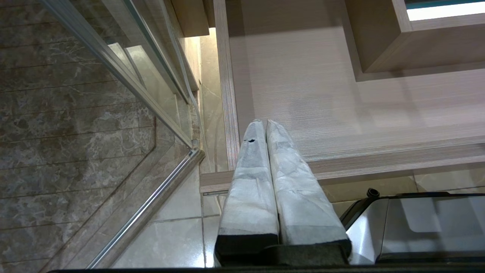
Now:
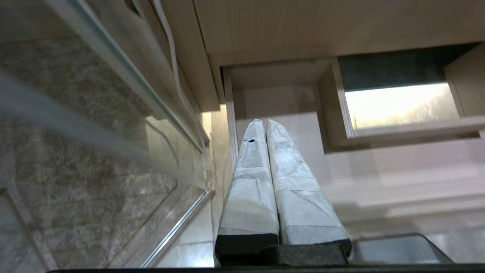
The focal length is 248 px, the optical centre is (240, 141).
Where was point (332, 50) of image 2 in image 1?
out of view
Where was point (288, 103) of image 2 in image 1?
[301, 16]
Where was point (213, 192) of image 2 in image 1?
[202, 153]
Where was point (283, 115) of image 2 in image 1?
[296, 31]
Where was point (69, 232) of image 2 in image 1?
[12, 205]
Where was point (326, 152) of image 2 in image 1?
[357, 78]
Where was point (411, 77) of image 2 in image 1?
out of view
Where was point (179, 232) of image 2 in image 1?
[157, 204]
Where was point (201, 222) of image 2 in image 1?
[187, 191]
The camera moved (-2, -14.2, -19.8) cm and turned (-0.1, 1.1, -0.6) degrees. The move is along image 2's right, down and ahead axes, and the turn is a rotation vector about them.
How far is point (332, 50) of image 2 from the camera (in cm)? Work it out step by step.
In image 1: out of view, so can't triangulate
Estimated depth ≈ 51.9 cm
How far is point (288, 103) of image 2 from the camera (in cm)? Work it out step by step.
In image 1: (301, 16)
Lens distortion: small
Without the rotation = (301, 16) rotated by (0.1, -1.1, 0.6) degrees = (297, 17)
Parallax in y = 17 − 103 = -86 px
Pixels from centre = 17 − 141 = -124 px
Depth = (focal length × move down − pixels from centre × move ahead) ÷ parallax = (248 × (-14.2) − (-124) × (-19.8)) ÷ (-86) = (-3521.6 − 2455.2) ÷ (-86) = -5976.8 ÷ (-86) = 69.5 cm
